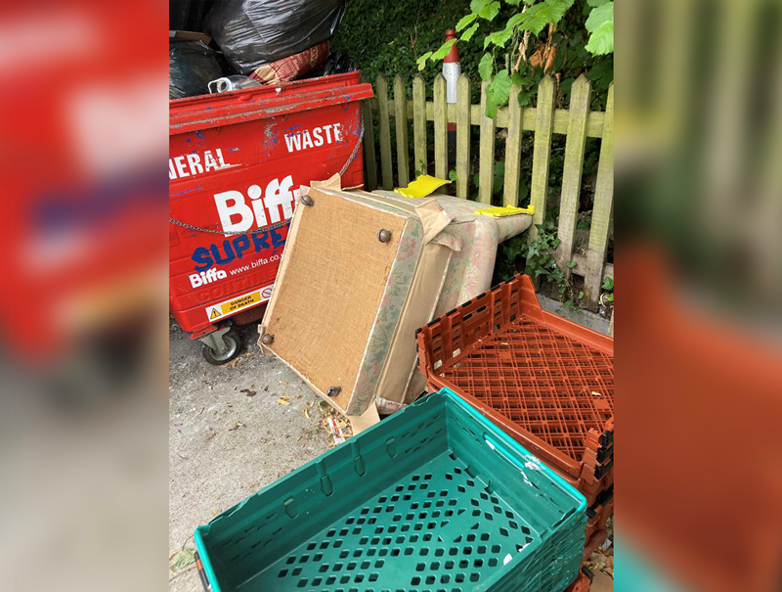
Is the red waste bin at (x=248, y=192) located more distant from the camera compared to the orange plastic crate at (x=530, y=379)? Yes
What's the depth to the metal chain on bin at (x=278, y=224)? 10.1 ft
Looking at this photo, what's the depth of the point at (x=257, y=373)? 10.0 ft
